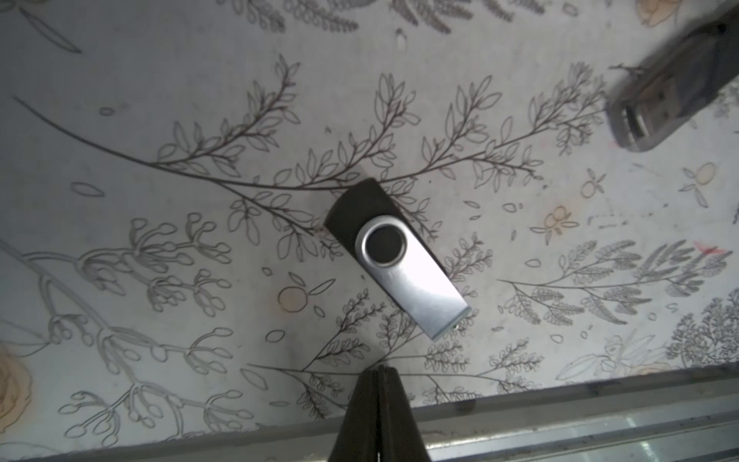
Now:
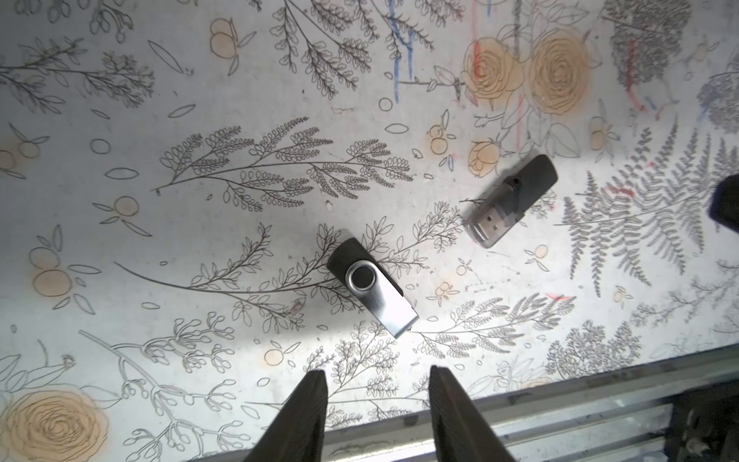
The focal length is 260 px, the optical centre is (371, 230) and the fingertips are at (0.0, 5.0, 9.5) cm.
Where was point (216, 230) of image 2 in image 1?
[201, 58]
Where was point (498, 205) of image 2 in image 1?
[680, 73]
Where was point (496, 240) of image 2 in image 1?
[656, 143]
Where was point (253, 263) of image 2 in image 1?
[264, 132]
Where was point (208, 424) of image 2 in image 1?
[189, 392]
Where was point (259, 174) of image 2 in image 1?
out of view
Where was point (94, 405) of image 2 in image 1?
[5, 349]
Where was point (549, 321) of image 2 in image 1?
[689, 284]
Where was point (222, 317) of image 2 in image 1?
[212, 223]
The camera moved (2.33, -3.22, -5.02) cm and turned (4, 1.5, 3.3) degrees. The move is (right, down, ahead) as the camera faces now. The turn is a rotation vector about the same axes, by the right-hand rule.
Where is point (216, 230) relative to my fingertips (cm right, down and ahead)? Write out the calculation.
Same point in image 1: (201, 58)
Lens distortion: small
With the camera's turn undone = (201, 58) rotated by (-4, -1.5, -3.3) degrees = (189, 90)
Shift in y = 90 − 230 = -140 px
Pixels from centre = 90 − 230 = -140 px
Depth = (focal length × move down − pixels from centre × move ahead) ÷ shift = (260 × (-3.22) − (-140) × (-5.02)) ÷ (-140) = (-837.2 − 702.8) ÷ (-140) = -1540 ÷ (-140) = 11.0 cm
Right of the camera = (x − centre x) × depth ÷ focal length = (216 − 371) × 11.0 ÷ 260 = -6.6 cm
Down from the camera = (y − centre y) × depth ÷ focal length = (230 − 230) × 11.0 ÷ 260 = 0.0 cm
From the fingertips = (right, down, depth) − fingertips = (-6.6, 0.0, 11.0) − (0.0, 5.0, 9.5) = (-6.6, -5.0, 1.5) cm
Between the fingers? no
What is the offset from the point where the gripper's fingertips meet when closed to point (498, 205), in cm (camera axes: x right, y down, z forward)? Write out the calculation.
Same point in image 1: (680, 73)
Lens distortion: small
With the camera's turn undone = (680, 73) rotated by (-4, -1.5, -3.3) degrees = (644, 85)
Shift in x = 644 − 498 = 146 px
Pixels from centre = 644 − 371 = 273 px
Depth = (focal length × move right − pixels from centre × move ahead) ÷ shift = (260 × 2.33 − 273 × (-5.02)) ÷ 146 = (605.8 − (-1370.46)) ÷ 146 = 1976.26 ÷ 146 = 13.5 cm
Right of the camera = (x − centre x) × depth ÷ focal length = (498 − 371) × 13.5 ÷ 260 = 6.6 cm
Down from the camera = (y − centre y) × depth ÷ focal length = (205 − 230) × 13.5 ÷ 260 = -1.3 cm
From the fingertips = (right, down, depth) − fingertips = (6.6, -1.3, 13.5) − (0.0, 5.0, 9.5) = (6.6, -6.3, 4.0) cm
Between the fingers? no
